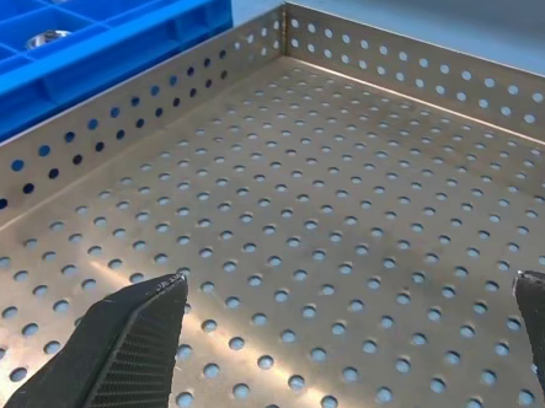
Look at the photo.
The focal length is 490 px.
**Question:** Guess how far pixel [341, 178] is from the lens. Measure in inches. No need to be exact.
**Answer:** Approx. 12 inches

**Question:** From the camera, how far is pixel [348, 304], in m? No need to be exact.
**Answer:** Approx. 0.23 meters

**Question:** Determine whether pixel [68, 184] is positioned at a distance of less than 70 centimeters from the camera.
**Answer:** Yep

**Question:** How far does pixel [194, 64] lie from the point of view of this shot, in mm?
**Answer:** Approx. 347 millimeters

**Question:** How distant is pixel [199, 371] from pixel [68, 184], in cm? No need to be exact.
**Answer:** Approx. 16 centimeters

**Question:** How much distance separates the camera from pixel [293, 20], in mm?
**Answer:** Approx. 397 millimeters

